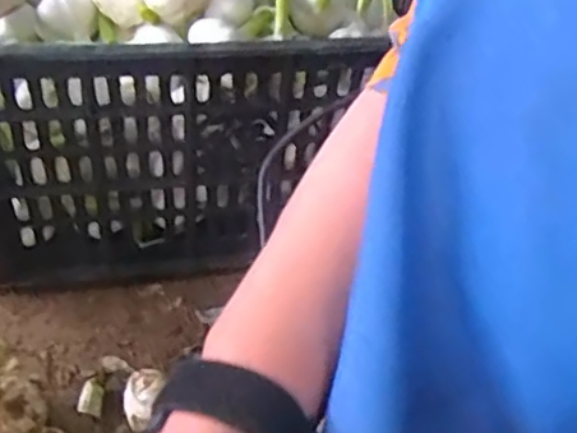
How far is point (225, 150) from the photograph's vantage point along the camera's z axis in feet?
1.850

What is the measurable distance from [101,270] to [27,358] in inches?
3.83

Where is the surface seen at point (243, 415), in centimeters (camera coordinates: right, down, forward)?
(-1.6, 6.8, 24.3)

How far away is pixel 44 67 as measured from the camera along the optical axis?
0.466 metres

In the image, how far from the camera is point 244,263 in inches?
24.82

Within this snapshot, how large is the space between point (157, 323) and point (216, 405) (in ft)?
1.158

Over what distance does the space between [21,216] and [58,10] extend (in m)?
0.169

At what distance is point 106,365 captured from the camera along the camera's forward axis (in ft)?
1.819

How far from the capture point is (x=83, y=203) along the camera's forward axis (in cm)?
56.7

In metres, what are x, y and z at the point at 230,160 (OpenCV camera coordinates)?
(-0.047, -0.045, 0.572)

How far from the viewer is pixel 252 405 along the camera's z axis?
245 millimetres

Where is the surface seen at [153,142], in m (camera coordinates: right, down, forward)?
(-0.103, -0.056, 0.541)

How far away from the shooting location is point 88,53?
1.526 ft

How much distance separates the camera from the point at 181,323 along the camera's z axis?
59.1cm

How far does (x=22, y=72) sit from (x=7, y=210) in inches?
5.17

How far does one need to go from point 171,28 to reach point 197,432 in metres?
0.374

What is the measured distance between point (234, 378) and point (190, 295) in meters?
0.378

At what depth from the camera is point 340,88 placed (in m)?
0.550
